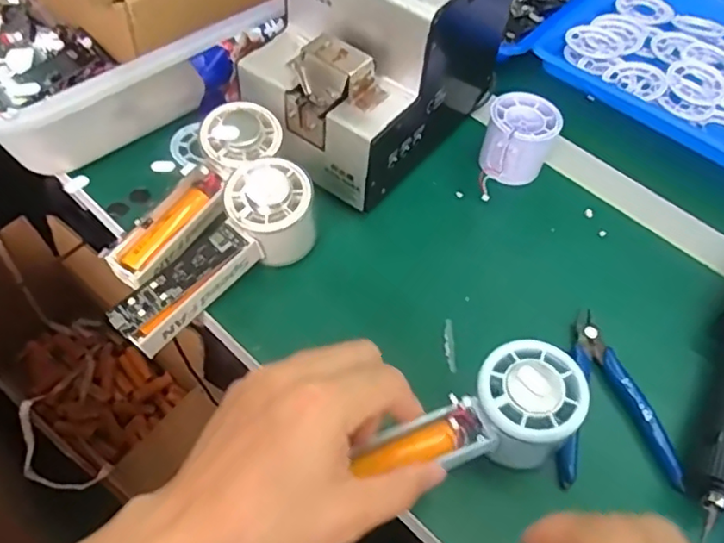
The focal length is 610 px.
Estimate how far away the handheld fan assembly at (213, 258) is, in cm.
40.9
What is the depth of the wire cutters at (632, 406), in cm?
38.8
